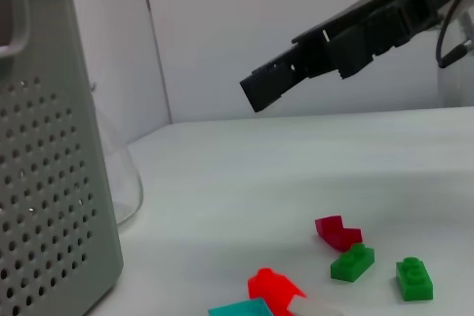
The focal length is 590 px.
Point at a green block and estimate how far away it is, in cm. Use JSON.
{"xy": [353, 263], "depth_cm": 36.5}
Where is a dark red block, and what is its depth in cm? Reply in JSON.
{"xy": [330, 227], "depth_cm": 42.3}
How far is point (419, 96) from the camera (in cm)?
80.5
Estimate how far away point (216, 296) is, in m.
0.368
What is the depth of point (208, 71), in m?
0.873
